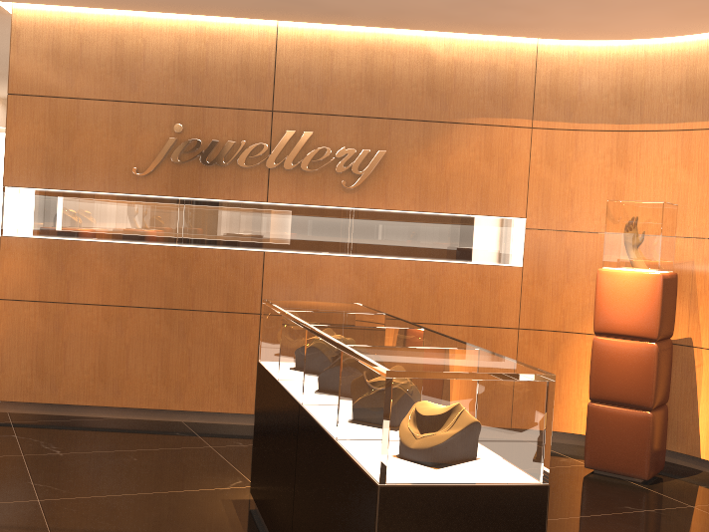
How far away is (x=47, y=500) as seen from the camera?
5.06m

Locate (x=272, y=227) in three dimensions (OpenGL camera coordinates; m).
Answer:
(-0.67, 0.31, -7.22)

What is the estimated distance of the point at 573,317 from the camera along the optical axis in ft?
24.2

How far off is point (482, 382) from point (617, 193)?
186 inches

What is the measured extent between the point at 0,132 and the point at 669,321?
33.7ft

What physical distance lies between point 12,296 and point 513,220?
415 centimetres

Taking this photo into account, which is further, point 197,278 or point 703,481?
point 197,278

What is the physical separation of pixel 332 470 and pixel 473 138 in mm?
4409

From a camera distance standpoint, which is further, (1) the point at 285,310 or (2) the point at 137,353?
(2) the point at 137,353

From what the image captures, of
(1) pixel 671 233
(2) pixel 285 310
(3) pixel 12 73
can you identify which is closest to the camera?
(2) pixel 285 310

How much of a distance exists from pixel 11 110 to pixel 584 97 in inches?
184

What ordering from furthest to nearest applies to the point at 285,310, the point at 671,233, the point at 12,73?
the point at 12,73, the point at 671,233, the point at 285,310

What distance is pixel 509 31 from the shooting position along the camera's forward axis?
7016 millimetres

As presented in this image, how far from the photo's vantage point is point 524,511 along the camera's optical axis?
3.02 meters

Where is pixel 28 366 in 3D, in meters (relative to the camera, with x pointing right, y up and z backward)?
(-2.66, -0.82, -7.11)

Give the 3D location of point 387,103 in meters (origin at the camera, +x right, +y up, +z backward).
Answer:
(0.27, 1.34, -7.24)

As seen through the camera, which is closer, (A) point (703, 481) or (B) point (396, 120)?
(A) point (703, 481)

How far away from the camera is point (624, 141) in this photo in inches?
284

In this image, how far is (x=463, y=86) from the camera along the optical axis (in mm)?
7282

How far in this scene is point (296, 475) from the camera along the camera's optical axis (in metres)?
4.08

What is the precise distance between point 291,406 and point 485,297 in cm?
344

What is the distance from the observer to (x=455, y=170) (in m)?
7.31

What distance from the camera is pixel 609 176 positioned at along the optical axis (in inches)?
286
